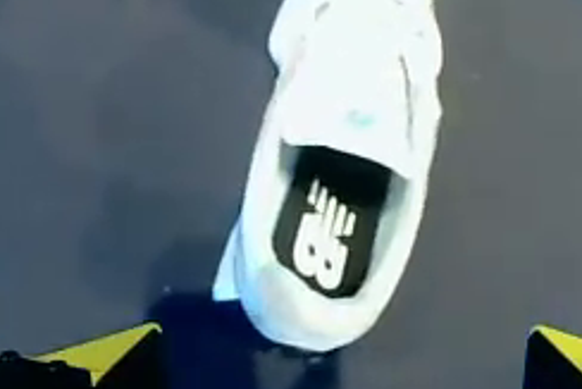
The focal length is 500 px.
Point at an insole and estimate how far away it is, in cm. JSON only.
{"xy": [332, 208], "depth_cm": 23.1}
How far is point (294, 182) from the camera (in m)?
0.23
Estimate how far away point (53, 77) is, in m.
0.30
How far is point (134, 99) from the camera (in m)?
0.31
